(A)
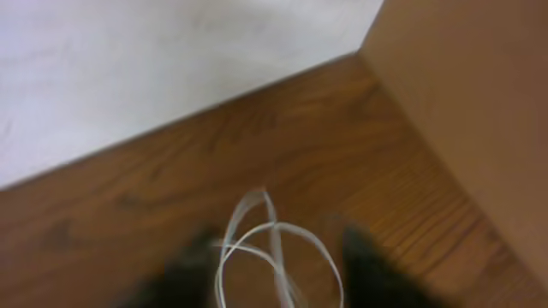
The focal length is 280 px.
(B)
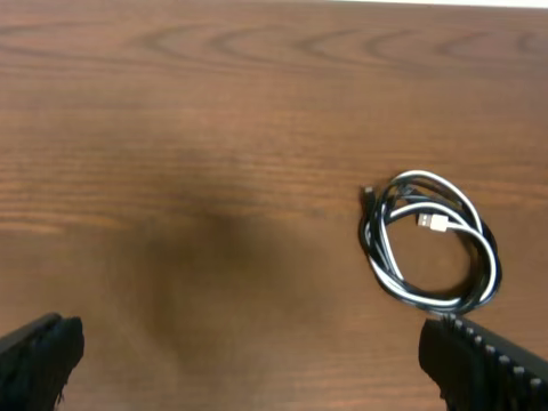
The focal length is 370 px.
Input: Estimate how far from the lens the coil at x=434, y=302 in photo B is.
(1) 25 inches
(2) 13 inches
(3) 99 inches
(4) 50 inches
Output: 2
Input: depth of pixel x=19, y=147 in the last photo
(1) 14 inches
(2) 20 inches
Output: 1
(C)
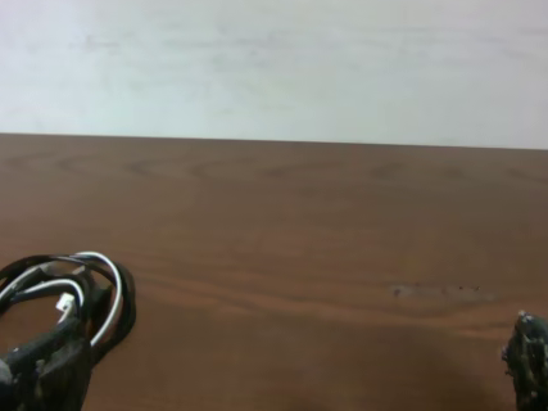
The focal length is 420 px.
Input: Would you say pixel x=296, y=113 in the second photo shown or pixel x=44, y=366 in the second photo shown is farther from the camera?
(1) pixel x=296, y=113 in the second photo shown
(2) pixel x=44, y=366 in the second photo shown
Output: 1
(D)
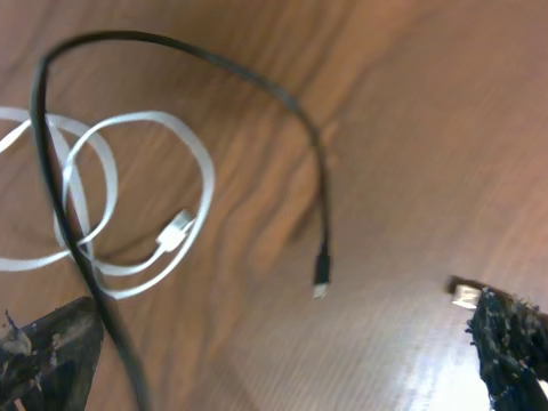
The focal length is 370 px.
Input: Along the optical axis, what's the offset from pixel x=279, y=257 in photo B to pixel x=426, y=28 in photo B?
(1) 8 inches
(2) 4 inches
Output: 1
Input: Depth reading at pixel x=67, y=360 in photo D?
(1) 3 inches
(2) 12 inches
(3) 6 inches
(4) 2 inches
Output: 1
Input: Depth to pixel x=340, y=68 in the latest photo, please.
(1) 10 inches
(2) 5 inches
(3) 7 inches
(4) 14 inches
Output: 1
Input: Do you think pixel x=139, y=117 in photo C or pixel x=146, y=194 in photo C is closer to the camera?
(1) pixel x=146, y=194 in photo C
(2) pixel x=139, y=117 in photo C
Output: 1
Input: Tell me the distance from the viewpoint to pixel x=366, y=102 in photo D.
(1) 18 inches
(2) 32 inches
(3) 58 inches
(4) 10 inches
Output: 4
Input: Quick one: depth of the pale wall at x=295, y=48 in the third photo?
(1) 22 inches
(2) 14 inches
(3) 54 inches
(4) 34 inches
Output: 1
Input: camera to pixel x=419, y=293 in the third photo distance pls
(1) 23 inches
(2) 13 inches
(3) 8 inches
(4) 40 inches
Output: 2
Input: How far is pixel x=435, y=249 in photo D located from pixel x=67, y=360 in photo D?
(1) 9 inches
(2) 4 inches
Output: 1
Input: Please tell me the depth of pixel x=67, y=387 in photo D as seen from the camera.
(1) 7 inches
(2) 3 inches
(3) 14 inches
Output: 2
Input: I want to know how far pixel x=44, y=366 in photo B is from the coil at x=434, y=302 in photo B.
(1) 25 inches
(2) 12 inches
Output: 2
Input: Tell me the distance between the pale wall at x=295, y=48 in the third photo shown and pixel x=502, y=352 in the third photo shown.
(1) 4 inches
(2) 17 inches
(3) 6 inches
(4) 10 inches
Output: 2
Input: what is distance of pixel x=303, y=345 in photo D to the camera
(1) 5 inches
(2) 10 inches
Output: 2
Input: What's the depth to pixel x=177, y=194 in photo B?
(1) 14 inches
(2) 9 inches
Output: 1
